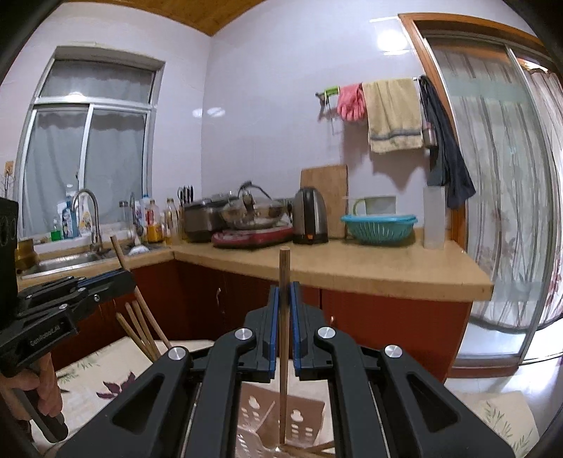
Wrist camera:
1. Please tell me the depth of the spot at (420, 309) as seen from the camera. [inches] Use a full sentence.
Measured from the camera, the spot at (420, 309) is 14.8 in away.
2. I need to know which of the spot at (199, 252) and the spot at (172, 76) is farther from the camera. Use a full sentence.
Between the spot at (199, 252) and the spot at (172, 76), the object deeper in the scene is the spot at (172, 76).
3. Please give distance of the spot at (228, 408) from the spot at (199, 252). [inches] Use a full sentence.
The 3D distance between the spot at (228, 408) and the spot at (199, 252) comes to 33.3 in.
